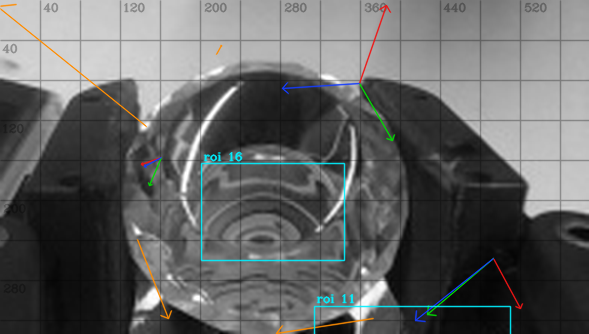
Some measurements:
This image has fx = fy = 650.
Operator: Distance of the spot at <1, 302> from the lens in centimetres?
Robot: about 6.3 centimetres
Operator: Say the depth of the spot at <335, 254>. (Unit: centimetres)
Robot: about 8.8 centimetres
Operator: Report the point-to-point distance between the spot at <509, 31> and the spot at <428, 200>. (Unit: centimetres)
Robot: about 20.5 centimetres
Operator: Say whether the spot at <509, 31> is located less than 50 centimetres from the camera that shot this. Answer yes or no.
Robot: yes
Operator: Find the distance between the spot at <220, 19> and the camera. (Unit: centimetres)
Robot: about 26.4 centimetres
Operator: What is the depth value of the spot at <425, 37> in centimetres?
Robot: about 26.7 centimetres
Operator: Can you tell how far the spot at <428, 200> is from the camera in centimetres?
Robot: about 8.9 centimetres
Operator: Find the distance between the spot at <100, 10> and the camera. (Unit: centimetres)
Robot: about 26.2 centimetres
